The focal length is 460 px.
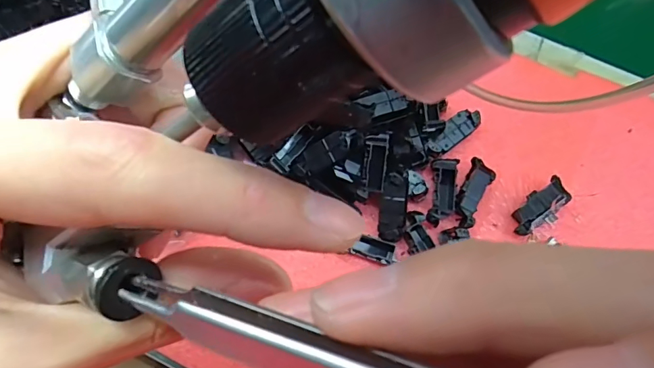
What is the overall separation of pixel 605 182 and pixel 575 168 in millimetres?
26

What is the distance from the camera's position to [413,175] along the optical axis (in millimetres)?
352

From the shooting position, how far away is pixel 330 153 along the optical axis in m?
0.323

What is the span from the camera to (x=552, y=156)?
379 millimetres

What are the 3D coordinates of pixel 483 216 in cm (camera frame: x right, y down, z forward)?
(12.4, 2.6, 36.1)

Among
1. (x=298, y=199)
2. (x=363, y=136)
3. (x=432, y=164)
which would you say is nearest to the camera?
(x=298, y=199)

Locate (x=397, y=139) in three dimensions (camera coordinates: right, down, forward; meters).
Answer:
(0.057, -0.035, 0.365)

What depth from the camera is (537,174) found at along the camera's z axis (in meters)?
0.373

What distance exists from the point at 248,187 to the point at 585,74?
42.2 cm

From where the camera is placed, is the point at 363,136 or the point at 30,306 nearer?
the point at 30,306

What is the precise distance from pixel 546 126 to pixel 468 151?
0.075 metres

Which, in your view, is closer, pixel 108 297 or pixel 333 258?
pixel 108 297

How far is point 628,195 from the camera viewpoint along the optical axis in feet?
1.224

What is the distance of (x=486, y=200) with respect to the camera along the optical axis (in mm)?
366

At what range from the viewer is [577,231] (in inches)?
14.14

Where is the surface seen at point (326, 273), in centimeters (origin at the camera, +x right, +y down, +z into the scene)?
(0.0, 6.7, 34.2)

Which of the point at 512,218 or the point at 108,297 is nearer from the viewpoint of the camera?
the point at 108,297

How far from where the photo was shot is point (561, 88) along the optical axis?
0.401 m

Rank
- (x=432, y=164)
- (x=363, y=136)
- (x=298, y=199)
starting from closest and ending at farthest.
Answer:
(x=298, y=199)
(x=363, y=136)
(x=432, y=164)

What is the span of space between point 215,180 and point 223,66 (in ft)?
0.901

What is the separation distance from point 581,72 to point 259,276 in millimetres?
415

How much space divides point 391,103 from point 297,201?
0.275 metres

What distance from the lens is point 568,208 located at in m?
0.362
